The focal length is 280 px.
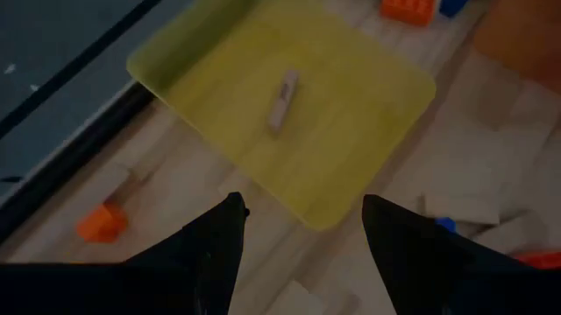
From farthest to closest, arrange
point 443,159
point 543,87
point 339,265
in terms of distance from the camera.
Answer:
point 543,87 → point 443,159 → point 339,265

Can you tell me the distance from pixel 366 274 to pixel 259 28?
1.042ft

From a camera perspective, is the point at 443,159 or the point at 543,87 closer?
the point at 443,159

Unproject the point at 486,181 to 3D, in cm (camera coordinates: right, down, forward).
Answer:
(22.3, 2.4, 30.6)

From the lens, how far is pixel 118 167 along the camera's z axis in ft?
1.021

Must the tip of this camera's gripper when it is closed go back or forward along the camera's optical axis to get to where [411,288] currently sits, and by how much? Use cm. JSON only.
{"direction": "back", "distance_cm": 3.4}

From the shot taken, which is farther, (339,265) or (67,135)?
(67,135)

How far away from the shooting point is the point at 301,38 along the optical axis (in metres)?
0.353

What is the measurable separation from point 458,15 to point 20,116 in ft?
5.488

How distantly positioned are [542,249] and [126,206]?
1.402 feet

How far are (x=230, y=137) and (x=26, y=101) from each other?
1.498 meters

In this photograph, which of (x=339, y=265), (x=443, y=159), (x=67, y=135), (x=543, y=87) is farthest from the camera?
(x=67, y=135)

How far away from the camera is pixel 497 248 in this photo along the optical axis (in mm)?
271

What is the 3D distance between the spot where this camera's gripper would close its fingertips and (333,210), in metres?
0.197

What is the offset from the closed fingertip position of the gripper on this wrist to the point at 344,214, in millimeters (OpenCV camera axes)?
(53, 37, 182)

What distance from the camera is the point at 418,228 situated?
7.6cm

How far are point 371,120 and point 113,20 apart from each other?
1607mm

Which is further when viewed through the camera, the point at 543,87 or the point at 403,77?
the point at 543,87

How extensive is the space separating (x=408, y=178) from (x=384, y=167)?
0.028 metres

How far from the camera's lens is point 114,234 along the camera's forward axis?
0.932ft

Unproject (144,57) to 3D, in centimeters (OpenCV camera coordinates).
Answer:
(-14.1, -10.5, 28.7)

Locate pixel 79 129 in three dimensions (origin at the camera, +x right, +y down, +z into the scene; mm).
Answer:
(-225, -34, 312)

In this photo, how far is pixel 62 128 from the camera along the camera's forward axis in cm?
124.4

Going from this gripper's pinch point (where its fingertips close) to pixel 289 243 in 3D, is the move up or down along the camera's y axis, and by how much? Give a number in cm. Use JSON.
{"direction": "down", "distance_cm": 6.6}

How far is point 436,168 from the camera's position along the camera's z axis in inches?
12.24

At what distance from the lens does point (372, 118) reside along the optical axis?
329 mm

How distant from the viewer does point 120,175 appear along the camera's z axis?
306 mm
